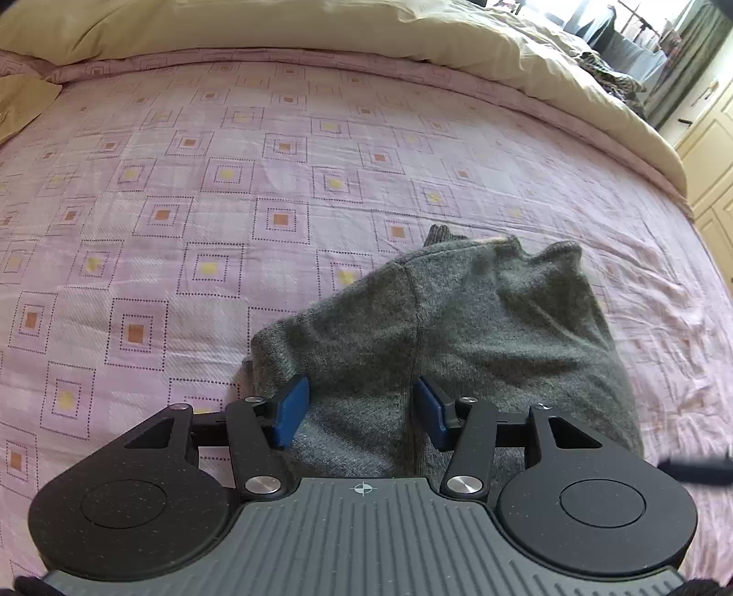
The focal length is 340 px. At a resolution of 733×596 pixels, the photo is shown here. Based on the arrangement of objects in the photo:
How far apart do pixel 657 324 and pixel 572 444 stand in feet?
1.164

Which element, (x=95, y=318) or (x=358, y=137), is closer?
(x=95, y=318)

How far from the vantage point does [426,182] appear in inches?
10.91

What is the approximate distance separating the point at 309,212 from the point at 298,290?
6.4 cm

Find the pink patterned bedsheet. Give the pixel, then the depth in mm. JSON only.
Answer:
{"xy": [183, 206], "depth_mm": 202}

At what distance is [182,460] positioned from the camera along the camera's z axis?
66 millimetres

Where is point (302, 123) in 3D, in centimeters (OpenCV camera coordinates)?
(-5.6, -16.9, 28.0)

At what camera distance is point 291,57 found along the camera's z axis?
0.337 m

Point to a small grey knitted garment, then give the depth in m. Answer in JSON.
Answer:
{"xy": [458, 330], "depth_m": 0.179}

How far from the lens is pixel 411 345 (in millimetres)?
166

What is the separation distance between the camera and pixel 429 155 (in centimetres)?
30.2

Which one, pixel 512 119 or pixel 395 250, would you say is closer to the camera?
pixel 395 250

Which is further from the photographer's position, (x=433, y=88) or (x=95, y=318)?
(x=433, y=88)

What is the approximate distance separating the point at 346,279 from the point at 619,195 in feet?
1.692

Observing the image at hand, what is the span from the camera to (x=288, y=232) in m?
0.213

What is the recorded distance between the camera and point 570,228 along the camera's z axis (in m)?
0.310

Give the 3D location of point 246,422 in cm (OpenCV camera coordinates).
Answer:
(-3.2, 3.2, 8.6)

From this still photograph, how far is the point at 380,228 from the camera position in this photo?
0.774 ft

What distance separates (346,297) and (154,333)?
10.7 cm

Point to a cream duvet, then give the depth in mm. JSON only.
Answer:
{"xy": [412, 41], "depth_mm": 348}
